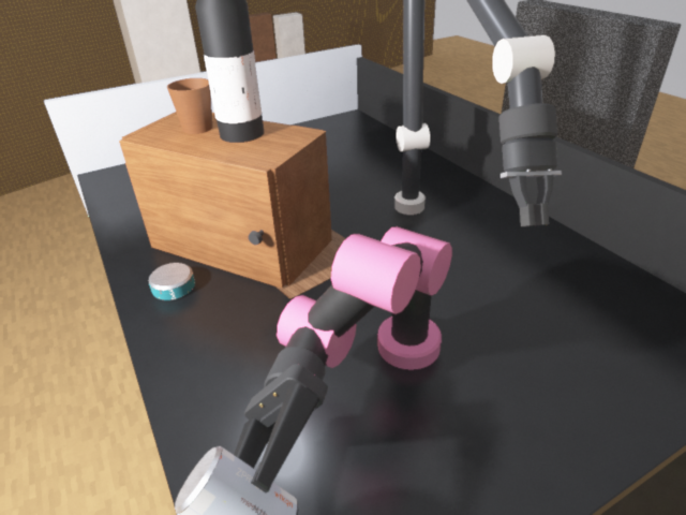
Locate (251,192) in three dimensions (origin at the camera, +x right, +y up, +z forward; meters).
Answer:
(-0.164, 0.116, 0.903)

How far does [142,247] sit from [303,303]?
0.58 metres

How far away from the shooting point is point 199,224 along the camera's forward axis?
3.350 ft

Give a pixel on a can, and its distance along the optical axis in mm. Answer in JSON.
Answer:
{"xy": [172, 281], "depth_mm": 989}

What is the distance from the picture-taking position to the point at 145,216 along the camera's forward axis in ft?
3.58

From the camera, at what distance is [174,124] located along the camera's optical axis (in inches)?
41.50

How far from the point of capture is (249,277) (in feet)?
3.41

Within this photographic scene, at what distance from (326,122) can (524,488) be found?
1356 millimetres

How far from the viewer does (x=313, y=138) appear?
96.7cm

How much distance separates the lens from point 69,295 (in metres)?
2.52

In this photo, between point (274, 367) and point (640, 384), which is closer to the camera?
point (274, 367)

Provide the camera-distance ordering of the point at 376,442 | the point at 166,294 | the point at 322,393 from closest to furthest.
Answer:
the point at 322,393
the point at 376,442
the point at 166,294

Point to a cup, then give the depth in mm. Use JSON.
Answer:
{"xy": [192, 104], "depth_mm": 966}

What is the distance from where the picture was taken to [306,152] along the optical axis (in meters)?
0.95

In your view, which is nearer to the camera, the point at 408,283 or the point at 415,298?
the point at 408,283

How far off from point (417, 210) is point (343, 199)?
0.660ft

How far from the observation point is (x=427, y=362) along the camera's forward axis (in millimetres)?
825

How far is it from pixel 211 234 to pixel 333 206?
0.36 m

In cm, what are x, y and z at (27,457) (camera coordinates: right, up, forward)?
(-111.9, -70.9, 178.9)
